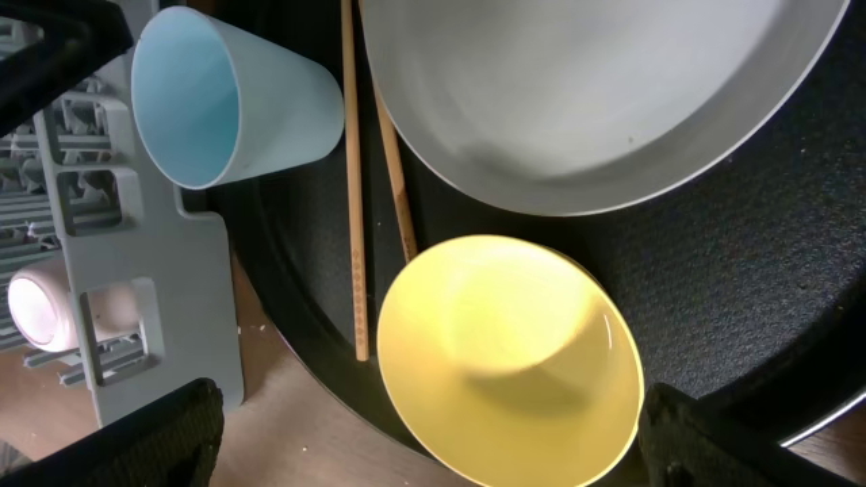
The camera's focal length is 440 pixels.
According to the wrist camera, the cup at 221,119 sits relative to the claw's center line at 1.3in up.
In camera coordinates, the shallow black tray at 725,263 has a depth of 7.1in.
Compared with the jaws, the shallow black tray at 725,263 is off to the right.
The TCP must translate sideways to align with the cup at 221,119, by 4.4in to the left.
